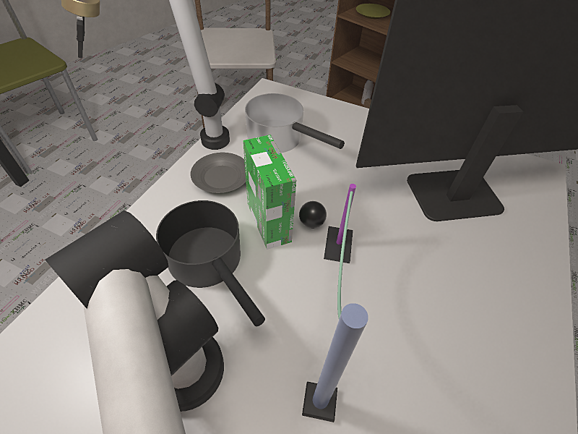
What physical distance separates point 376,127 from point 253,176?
0.28 meters

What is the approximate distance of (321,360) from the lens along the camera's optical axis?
0.69m

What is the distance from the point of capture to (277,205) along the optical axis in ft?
2.44

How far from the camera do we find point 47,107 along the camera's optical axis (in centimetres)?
230.9

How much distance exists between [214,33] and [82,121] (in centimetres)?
97.8

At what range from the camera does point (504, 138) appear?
2.666ft

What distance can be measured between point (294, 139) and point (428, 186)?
39.8 cm

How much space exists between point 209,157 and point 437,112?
1.954 ft

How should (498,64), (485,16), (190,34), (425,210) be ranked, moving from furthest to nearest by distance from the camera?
(425,210)
(190,34)
(498,64)
(485,16)

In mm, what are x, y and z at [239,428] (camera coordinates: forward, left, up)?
(614, 83, -356)

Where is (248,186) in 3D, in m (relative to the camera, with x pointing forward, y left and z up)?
(0.859, 0.095, 0.071)

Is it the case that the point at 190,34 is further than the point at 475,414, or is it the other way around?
the point at 190,34

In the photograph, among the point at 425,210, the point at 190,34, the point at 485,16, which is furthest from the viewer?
the point at 425,210

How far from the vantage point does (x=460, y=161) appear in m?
1.08

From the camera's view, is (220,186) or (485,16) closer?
(485,16)

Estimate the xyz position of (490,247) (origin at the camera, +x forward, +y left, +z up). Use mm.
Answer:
(882, -489, -73)

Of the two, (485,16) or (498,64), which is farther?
(498,64)

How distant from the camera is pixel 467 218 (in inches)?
36.78

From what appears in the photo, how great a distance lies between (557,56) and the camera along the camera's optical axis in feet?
2.31

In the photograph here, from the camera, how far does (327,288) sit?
79.1 cm

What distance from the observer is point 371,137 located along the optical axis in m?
0.78

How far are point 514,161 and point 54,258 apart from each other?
3.870ft

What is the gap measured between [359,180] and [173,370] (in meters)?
0.70
